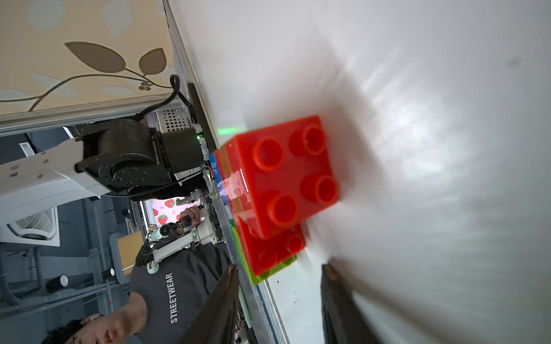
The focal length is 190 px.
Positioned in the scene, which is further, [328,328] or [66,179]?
[66,179]

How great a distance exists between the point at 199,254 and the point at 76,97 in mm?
761

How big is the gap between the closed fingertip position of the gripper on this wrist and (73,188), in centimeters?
30.4

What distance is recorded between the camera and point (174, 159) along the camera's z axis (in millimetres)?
288

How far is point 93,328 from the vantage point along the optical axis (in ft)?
2.510

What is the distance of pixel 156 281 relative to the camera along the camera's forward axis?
0.912m

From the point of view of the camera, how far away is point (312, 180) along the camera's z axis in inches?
2.44

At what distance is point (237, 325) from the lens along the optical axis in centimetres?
56.4

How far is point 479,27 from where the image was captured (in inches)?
1.12

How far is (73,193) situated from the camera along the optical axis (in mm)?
253

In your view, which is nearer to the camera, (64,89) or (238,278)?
(238,278)

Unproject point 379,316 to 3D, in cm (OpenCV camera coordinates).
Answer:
(3.6, 4.9, 6.9)

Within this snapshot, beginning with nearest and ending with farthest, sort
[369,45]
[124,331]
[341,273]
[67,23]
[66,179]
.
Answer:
[369,45] < [341,273] < [66,179] < [67,23] < [124,331]

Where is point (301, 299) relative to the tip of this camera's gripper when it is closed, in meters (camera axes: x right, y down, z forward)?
(0.016, 0.037, 0.044)

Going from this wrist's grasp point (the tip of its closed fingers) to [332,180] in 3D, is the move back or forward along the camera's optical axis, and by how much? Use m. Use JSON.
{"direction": "back", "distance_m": 0.031}

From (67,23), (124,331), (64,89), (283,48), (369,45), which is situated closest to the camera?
(369,45)

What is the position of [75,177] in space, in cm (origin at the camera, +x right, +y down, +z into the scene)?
(-25.0, 0.9, 23.7)

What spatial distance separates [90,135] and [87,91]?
39.2 cm

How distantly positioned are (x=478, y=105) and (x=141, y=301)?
1.211 meters

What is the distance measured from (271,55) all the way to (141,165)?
26.4 cm

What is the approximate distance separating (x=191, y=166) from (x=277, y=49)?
0.281m

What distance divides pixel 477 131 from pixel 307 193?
1.61 inches

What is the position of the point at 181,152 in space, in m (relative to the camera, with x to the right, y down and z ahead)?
(-0.147, -0.024, 0.291)

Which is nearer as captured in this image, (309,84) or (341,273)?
(309,84)

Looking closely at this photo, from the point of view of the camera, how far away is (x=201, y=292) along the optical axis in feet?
3.030

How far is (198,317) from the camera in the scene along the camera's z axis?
69 millimetres

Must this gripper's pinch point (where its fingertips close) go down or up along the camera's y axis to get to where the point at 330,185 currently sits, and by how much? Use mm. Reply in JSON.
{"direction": "up", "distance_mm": 46}
